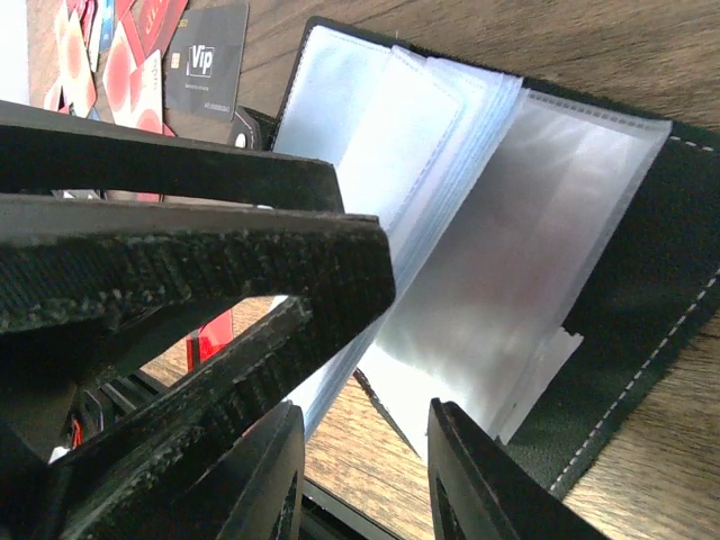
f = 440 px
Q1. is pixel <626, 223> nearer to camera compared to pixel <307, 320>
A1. No

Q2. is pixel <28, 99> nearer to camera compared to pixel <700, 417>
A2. No

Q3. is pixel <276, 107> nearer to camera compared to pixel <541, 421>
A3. No

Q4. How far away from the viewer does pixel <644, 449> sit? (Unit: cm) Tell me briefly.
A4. In this image, the depth of pixel <644, 449> is roughly 9.7cm.

